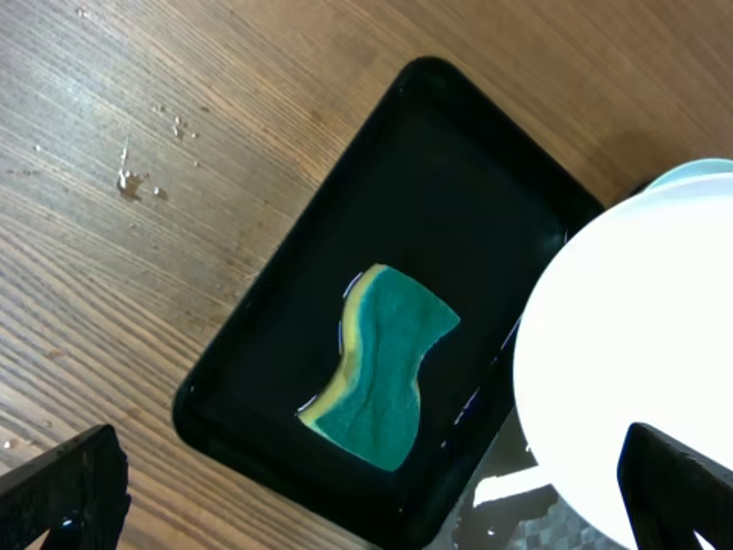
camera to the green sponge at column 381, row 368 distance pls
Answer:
In camera coordinates, the green sponge at column 381, row 368 has a depth of 32.4 cm.
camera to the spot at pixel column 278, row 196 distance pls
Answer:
In camera coordinates, the spot at pixel column 278, row 196 has a depth of 31.6 cm.
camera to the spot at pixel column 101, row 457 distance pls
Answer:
In camera coordinates, the spot at pixel column 101, row 457 has a depth of 8.9 cm.
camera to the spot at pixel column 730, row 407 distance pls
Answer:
In camera coordinates, the spot at pixel column 730, row 407 has a depth of 23.7 cm.
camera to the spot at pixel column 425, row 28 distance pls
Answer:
In camera coordinates, the spot at pixel column 425, row 28 has a depth of 34.1 cm.
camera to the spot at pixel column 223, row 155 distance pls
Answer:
In camera coordinates, the spot at pixel column 223, row 155 has a depth of 30.6 cm.
